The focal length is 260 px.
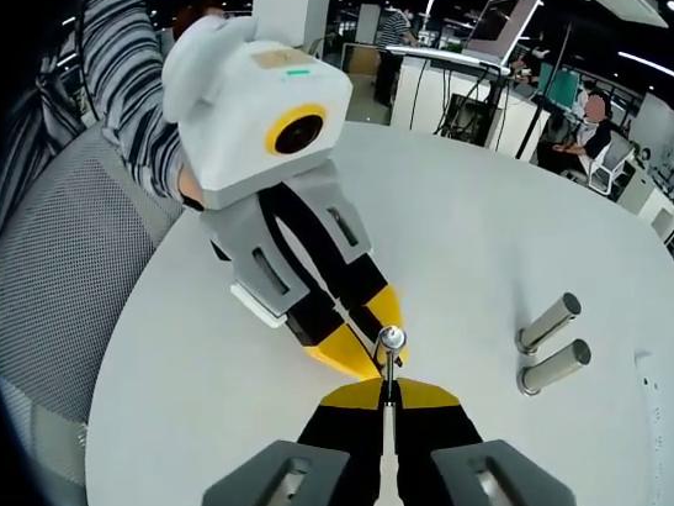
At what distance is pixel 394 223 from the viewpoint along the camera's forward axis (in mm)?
263

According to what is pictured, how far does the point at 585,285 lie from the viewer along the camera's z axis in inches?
8.27

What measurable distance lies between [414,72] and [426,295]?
1.914 meters

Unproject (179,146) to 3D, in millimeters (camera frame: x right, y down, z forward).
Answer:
(-91, -59, 118)

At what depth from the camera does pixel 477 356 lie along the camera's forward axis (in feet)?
0.547

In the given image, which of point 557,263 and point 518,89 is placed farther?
point 518,89

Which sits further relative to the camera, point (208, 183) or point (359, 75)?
point (359, 75)

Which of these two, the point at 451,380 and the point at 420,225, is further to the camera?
the point at 420,225

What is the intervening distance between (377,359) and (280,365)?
0.241 feet

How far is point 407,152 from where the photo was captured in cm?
38.0

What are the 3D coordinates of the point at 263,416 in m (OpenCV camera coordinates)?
(-0.052, 0.103, 0.140)

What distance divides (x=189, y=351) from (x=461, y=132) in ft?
8.901

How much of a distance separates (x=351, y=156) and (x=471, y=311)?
0.268 metres

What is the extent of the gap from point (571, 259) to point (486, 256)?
15.1 centimetres

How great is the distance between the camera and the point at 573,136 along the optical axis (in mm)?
1350

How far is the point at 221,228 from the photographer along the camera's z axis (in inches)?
4.63

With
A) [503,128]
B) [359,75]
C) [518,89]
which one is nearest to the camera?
[503,128]

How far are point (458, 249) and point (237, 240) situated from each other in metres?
0.209

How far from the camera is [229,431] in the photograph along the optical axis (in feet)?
0.428

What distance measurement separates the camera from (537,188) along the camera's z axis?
0.355 metres

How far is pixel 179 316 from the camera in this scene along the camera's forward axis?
7.28 inches

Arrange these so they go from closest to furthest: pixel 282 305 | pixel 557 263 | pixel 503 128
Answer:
pixel 282 305, pixel 557 263, pixel 503 128

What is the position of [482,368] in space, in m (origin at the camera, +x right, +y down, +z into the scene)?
(0.107, 0.087, 0.160)
